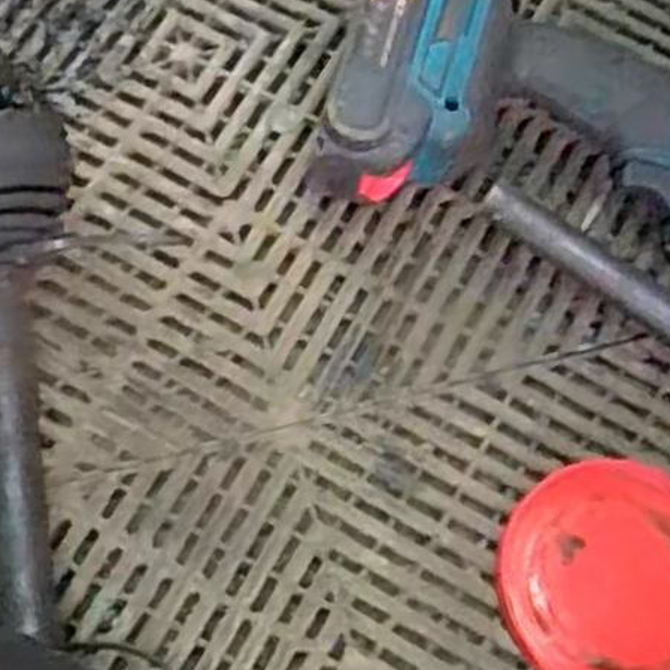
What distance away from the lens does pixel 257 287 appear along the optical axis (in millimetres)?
498

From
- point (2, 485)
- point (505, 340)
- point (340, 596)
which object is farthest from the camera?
point (505, 340)

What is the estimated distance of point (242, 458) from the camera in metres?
0.470

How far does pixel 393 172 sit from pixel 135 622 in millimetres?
224

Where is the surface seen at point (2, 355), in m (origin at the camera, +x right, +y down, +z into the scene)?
(-0.138, 0.009, 0.427)

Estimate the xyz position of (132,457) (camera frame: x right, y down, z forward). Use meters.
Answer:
(-0.091, 0.055, 0.465)

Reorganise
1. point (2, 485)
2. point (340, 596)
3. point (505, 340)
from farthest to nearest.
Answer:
point (505, 340), point (340, 596), point (2, 485)

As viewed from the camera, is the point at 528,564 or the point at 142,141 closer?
the point at 528,564

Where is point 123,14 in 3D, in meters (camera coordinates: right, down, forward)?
(-0.108, -0.163, 0.536)

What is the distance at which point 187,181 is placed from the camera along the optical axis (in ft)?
1.679

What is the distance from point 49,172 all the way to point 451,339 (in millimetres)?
197

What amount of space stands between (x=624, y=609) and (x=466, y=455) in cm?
9.3

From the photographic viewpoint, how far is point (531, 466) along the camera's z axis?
0.477 metres

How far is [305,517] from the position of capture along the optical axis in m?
0.461

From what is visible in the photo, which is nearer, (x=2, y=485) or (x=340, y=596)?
(x=2, y=485)

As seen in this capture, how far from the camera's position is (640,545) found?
45.9cm

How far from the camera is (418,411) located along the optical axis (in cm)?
48.2

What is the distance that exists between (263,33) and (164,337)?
169 mm

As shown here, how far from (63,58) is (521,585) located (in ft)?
1.101

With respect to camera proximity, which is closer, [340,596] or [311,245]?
[340,596]

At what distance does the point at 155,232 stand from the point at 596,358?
8.51 inches

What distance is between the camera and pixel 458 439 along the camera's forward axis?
1.571 feet

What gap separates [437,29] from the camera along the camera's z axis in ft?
1.489
